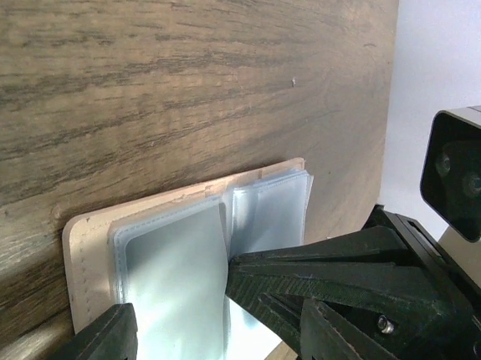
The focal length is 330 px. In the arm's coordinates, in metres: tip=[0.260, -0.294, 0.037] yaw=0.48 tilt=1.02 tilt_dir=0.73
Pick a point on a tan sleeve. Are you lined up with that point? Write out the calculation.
Tan sleeve: at (88, 250)
Going straight down, the gripper lands at: (157, 300)
Offset right in the image ≈ -0.021 m
Offset up in the image ≈ 0.024 m
Image right, in the arm's axes = (cos(yaw), sin(yaw)) = (cos(0.48), sin(0.48)) = (0.887, 0.462)
Image up, in the arm's axes = (-sin(yaw), cos(yaw)) = (-0.462, 0.887)
Move = offset right * image right + offset up * image up = -0.021 * (0.887, 0.462) + 0.024 * (-0.462, 0.887) = (-0.030, 0.012) m
Target = tip + move = (0.260, -0.294) + (-0.030, 0.012) = (0.230, -0.282) m
Length of the move = sqrt((-0.030)^2 + 0.012^2) = 0.032 m
Lined up (within 0.02 m)? 0.032 >= 0.02, so no
